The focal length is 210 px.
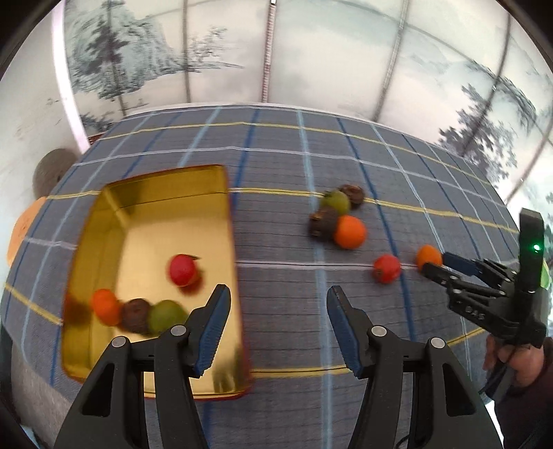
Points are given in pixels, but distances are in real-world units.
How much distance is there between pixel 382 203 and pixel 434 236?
10.4cm

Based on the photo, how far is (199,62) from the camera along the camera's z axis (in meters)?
0.73

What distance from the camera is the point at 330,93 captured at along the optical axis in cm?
72.1

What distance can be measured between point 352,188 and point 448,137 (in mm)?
888

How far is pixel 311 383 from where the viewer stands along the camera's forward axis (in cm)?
15.1

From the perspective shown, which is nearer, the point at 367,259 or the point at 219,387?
the point at 219,387

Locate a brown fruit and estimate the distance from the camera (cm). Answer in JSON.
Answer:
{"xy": [136, 313], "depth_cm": 15.0}

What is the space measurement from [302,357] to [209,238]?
0.523ft

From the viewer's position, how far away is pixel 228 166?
31.3 cm

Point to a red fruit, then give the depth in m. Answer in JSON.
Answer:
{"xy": [182, 270], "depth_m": 0.178}

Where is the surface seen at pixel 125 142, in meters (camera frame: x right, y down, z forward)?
(-0.349, -0.211, 0.361)

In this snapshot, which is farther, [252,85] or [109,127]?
[109,127]

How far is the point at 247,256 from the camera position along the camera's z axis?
0.22m

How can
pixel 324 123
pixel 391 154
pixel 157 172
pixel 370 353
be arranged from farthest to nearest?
pixel 324 123, pixel 391 154, pixel 157 172, pixel 370 353

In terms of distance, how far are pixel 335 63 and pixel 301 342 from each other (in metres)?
0.90

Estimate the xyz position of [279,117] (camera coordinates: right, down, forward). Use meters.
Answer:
(0.005, -0.270, 0.441)

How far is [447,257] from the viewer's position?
0.686 feet

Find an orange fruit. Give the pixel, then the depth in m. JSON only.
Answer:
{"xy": [105, 306], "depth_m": 0.137}

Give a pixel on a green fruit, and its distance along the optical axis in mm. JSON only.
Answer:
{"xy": [165, 316], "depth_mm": 144}

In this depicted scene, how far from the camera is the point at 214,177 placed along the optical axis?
0.806 ft

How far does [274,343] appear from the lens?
171 millimetres
